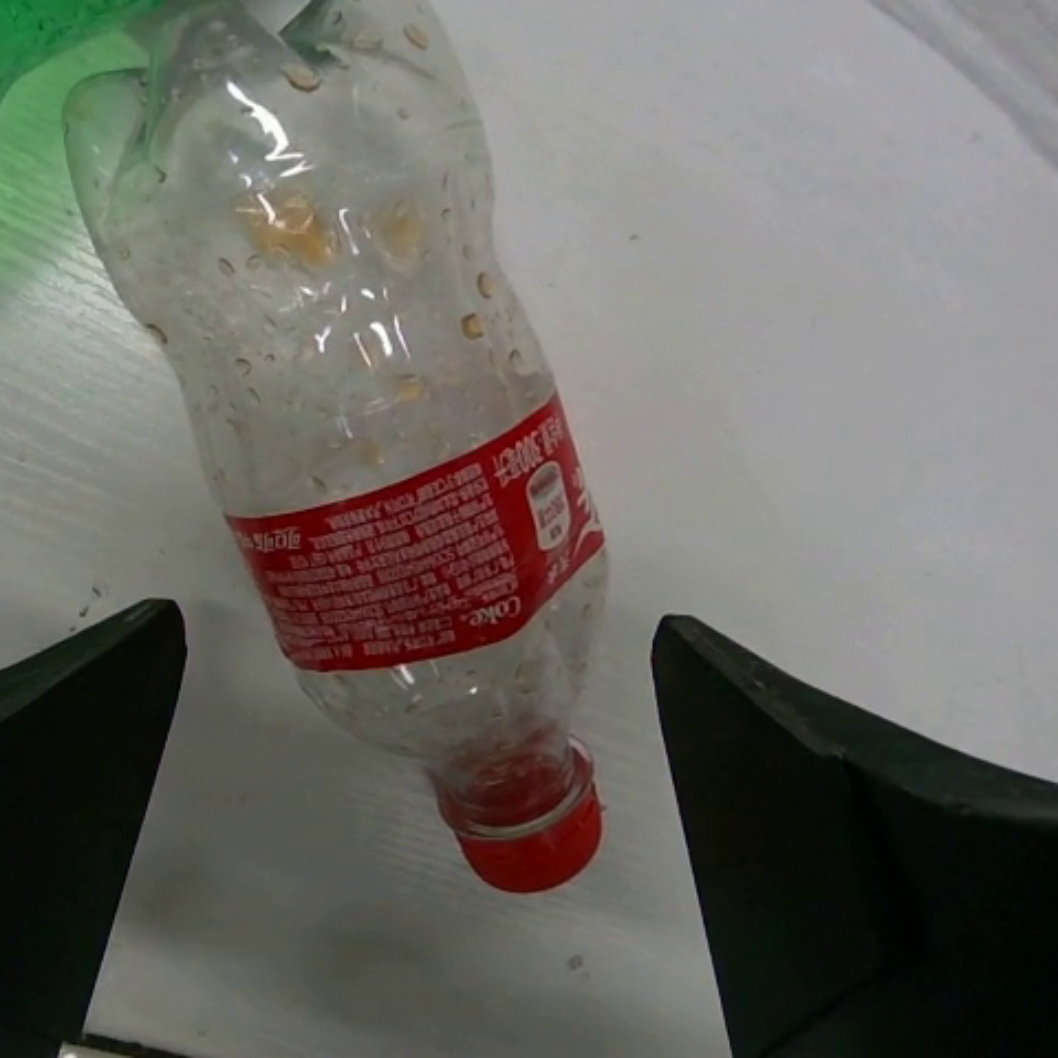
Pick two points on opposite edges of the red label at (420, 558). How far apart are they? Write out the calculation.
Physical span ≈ 5.6 cm
Edges: (271, 613), (590, 497)
Apparent span = √((590 - 271)² + (613 - 497)²) = 339 px
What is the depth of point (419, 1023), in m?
0.196
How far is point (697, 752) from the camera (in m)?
0.126
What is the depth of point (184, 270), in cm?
12.8
